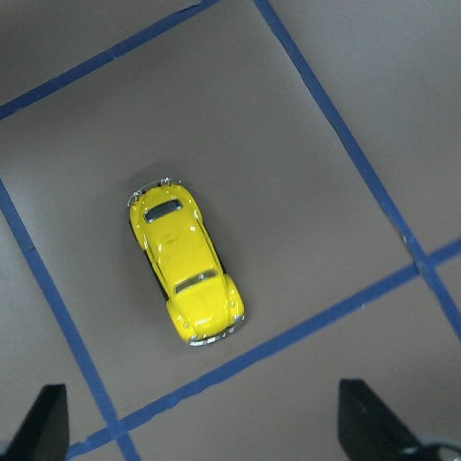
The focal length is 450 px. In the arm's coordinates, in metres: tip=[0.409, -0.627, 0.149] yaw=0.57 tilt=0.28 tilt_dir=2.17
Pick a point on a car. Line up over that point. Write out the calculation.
Car: at (205, 304)
Spot straight below the gripper: (188, 349)
Error right in the image: about 0.011 m
Error up in the image: about 0.030 m
Image right, in the arm's axes = (cos(yaw), sin(yaw)) = (cos(0.57), sin(0.57)) = (0.842, 0.540)
Image up, in the arm's axes = (-sin(yaw), cos(yaw)) = (-0.540, 0.842)
Move = error right * image right + error up * image up = 0.011 * (0.842, 0.540) + 0.030 * (-0.540, 0.842) = (-0.007, 0.031) m
Goal = tip + move = (0.409, -0.627) + (-0.007, 0.031) = (0.402, -0.596) m
Distance to move = sqrt((-0.007)^2 + 0.031^2) = 0.032 m
Lined up to begin with (within 0.02 m)? 0.032 >= 0.02, so no
